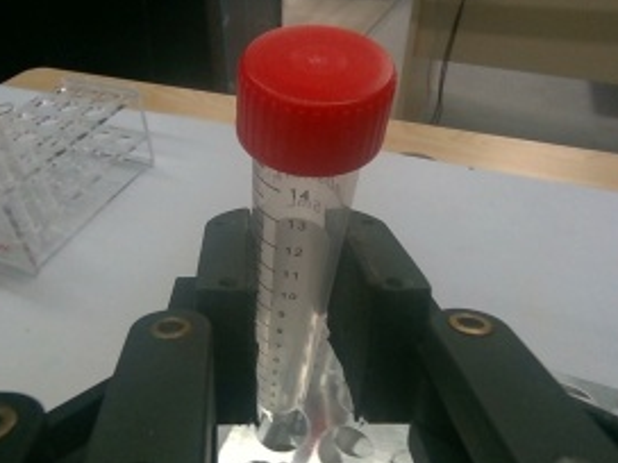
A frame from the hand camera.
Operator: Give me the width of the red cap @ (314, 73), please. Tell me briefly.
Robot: The span of the red cap @ (314, 73) from edge to edge is 1.9 centimeters.
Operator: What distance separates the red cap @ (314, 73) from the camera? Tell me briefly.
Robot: Seen from the camera, the red cap @ (314, 73) lies at a depth of 6.0 centimeters.
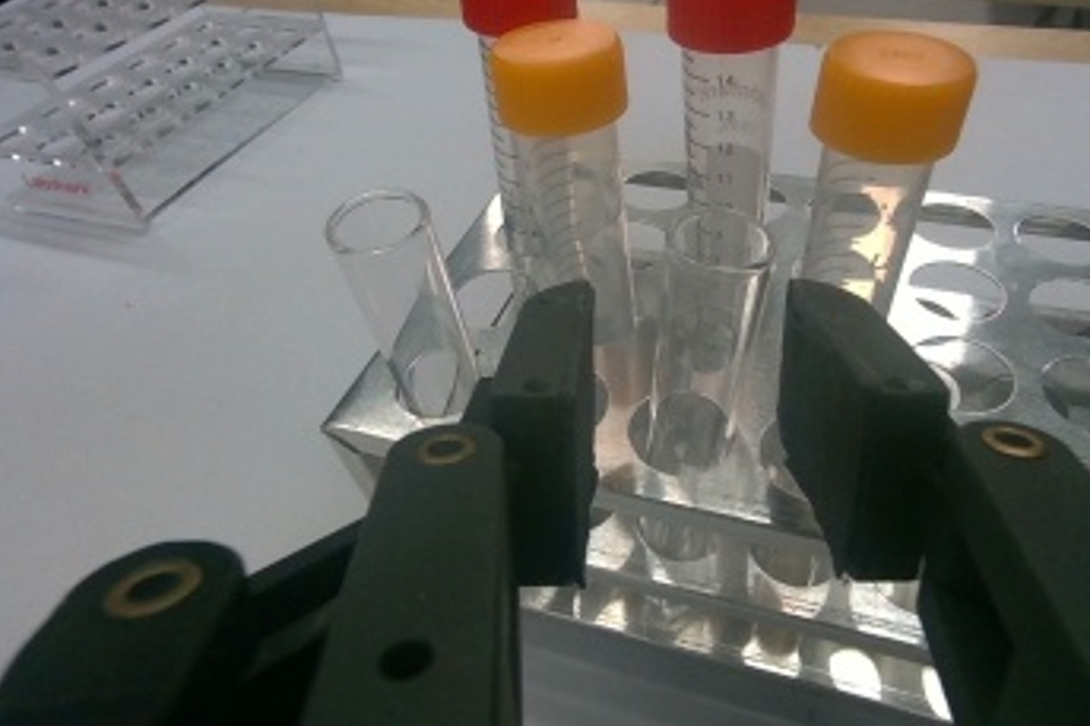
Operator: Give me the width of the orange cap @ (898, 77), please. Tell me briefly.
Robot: The span of the orange cap @ (898, 77) from edge to edge is 2.0 centimeters.
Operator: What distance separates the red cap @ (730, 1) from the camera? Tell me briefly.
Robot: Seen from the camera, the red cap @ (730, 1) lies at a depth of 10.5 centimeters.
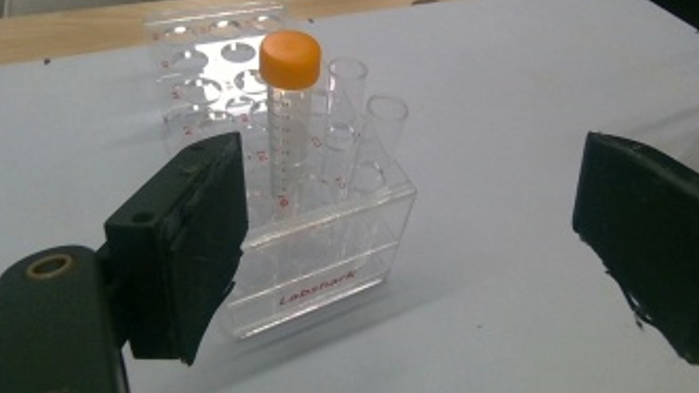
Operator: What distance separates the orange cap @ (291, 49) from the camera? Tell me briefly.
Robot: Seen from the camera, the orange cap @ (291, 49) lies at a depth of 15.2 centimeters.
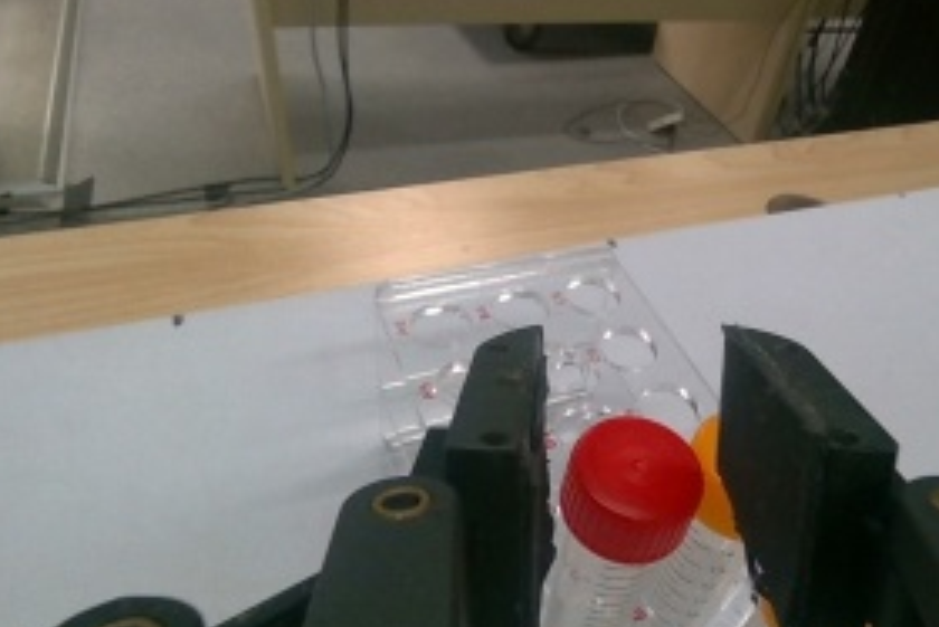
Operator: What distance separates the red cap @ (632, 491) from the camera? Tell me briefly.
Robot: Seen from the camera, the red cap @ (632, 491) lies at a depth of 9.4 centimeters.
